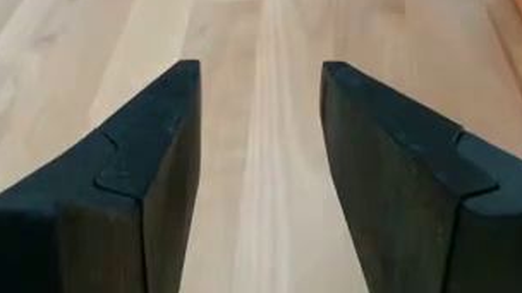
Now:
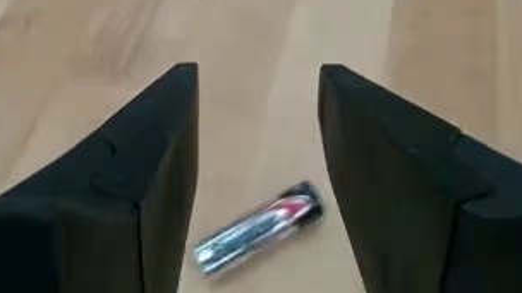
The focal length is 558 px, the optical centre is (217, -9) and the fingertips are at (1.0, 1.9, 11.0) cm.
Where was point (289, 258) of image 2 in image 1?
out of view
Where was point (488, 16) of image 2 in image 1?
[244, 117]
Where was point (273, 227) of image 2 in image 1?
out of view
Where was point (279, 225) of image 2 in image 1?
out of view
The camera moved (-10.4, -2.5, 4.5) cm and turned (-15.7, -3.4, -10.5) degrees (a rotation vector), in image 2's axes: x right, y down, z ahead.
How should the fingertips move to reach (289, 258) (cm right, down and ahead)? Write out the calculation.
Same point in image 1: out of view, so can't triangulate
Depth by eye ≈ 20.5 cm
Right of the camera = (x − centre x) × depth ÷ focal length = (289 − 217) × 20.5 ÷ 558 = 2.6 cm
Down from the camera = (y − centre y) × depth ÷ focal length = (258 − (-9)) × 20.5 ÷ 558 = 9.8 cm
Offset = (right, down, depth) − fingertips = (2.6, 9.8, 20.5) − (1.0, 1.9, 11.0) = (1.6, 7.9, 9.5) cm
Is that point where the fingertips would close? no
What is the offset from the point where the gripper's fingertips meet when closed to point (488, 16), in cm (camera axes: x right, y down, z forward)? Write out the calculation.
Same point in image 1: (244, 117)
Lens distortion: small
Without the rotation = (244, 117) rotated by (15.7, 3.4, 10.5) degrees = (267, -31)
Shift in x = 267 − 488 = -221 px
Pixels from centre = 267 − 217 = 50 px
Depth = (focal length × move right − pixels from centre × move ahead) ÷ shift = (558 × (-10.4) − 50 × 4.5) ÷ (-221) = (-5803.2 − 225) ÷ (-221) = -6028.2 ÷ (-221) = 27.3 cm
Right of the camera = (x − centre x) × depth ÷ focal length = (488 − 217) × 27.3 ÷ 558 = 13.3 cm
Down from the camera = (y − centre y) × depth ÷ focal length = (16 − (-9)) × 27.3 ÷ 558 = 1.2 cm
Offset = (right, down, depth) − fingertips = (13.3, 1.2, 27.3) − (1.0, 1.9, 11.0) = (12.3, -0.7, 16.3) cm
Is that point where the fingertips would close? no
